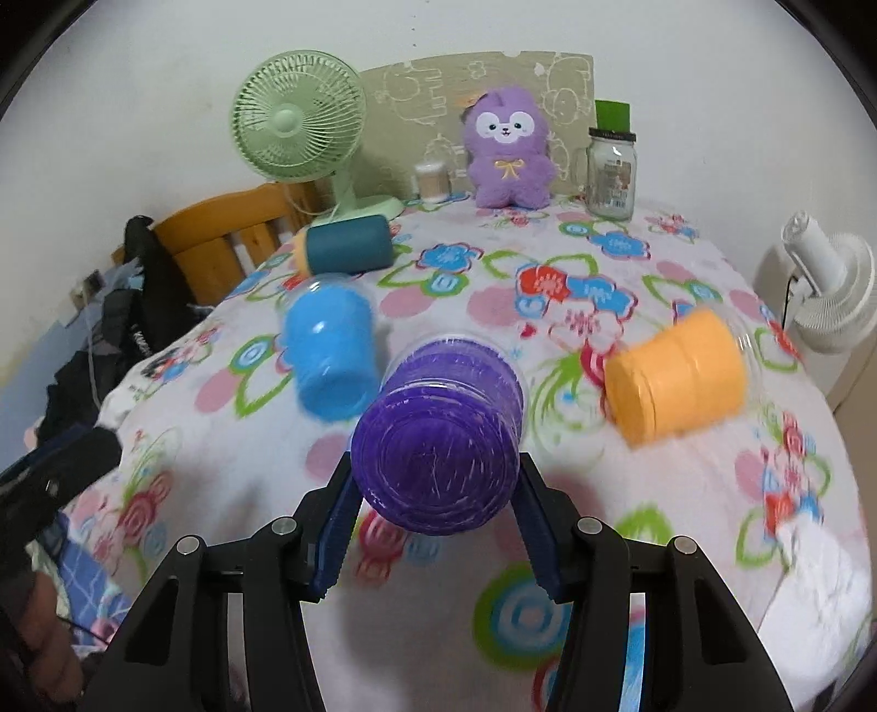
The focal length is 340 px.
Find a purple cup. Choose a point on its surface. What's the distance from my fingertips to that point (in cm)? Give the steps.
Where the fingertips would meet: pixel (438, 468), depth: about 12.9 cm
Purple cup: pixel (439, 433), depth: about 9.4 cm
Forward = object depth - fingertip depth = 9.4 - 12.9 = -3.5 cm
Right of the fingertips: about 0.0 cm
Down from the fingertips: about -2.0 cm
Distance = sqrt(forward^2 + right^2 + down^2) = sqrt((-3.5)^2 + 0.0^2 + (-2.0)^2) = 4.0 cm
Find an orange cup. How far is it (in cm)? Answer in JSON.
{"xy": [677, 375], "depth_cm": 13.7}
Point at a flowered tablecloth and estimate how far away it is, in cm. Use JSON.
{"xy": [631, 526], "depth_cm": 13.8}
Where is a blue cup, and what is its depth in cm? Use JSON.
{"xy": [332, 356], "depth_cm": 18.7}
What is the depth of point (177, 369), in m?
0.307
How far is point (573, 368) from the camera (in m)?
0.221
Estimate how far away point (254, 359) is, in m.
0.290
